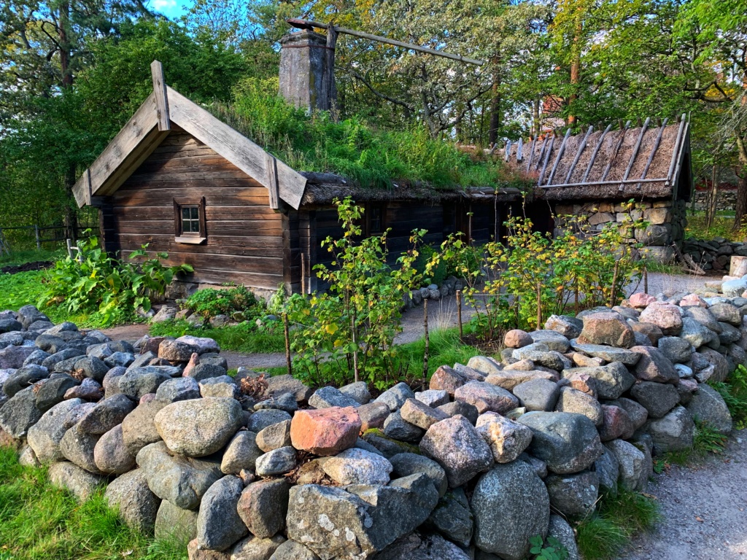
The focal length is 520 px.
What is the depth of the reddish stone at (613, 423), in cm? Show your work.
Endpoints: (605, 404), (605, 442)
Real span ≈ 27.2 cm
Span in pixels = 442 - 404 = 38 px
Depth = focal length × real span / span in pixels = 520 × 27.2 / 38 = 372.2 cm
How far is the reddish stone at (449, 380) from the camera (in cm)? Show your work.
Endpoints: (439, 366), (462, 384)
Real span ≈ 22.1 cm
Span in pixels = √((462 - 439)² + (384 - 366)²) = 29 px
Depth = focal length × real span / span in pixels = 520 × 22.1 / 29 = 396.3 cm
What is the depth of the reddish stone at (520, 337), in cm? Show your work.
Endpoints: (503, 340), (533, 340)
Real span ≈ 27.0 cm
Span in pixels = 533 - 503 = 30 px
Depth = focal length × real span / span in pixels = 520 × 27.0 / 30 = 468.0 cm
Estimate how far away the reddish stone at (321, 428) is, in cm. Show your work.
Endpoints: (289, 435), (361, 427)
Real span ≈ 37.0 cm
Span in pixels = √((361 - 289)² + (435 - 427)²) = 72 px
Depth = focal length × real span / span in pixels = 520 × 37.0 / 72 = 267.2 cm
